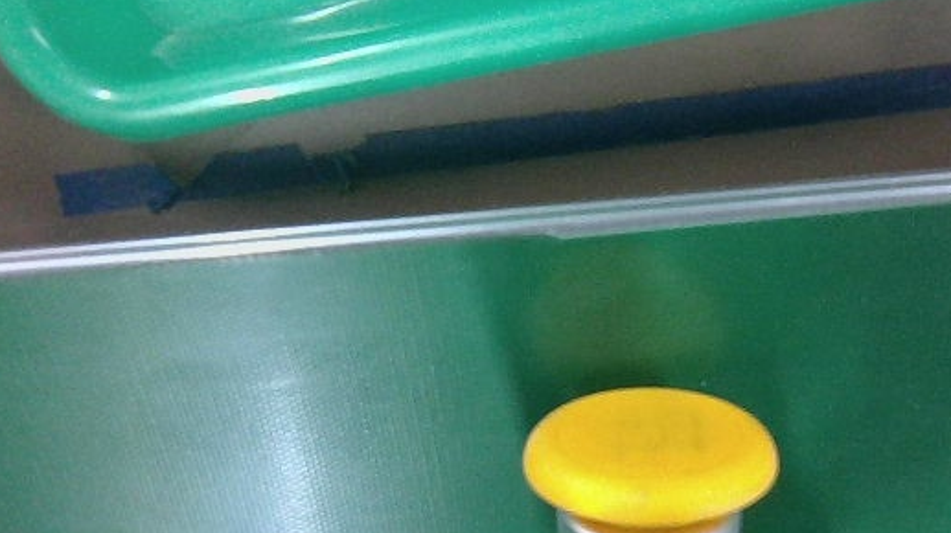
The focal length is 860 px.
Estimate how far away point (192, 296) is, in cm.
14.5
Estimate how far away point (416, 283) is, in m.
0.145
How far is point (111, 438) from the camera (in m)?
0.153
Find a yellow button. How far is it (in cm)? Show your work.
Pixel: (644, 460)
Edge pixels: (525, 459), (777, 459)
Apparent span = 777 - 525 = 252 px
Actual span: about 4.1 cm
Depth = focal length * actual span / apparent span = 860 * 4.1 / 252 = 14.0 cm
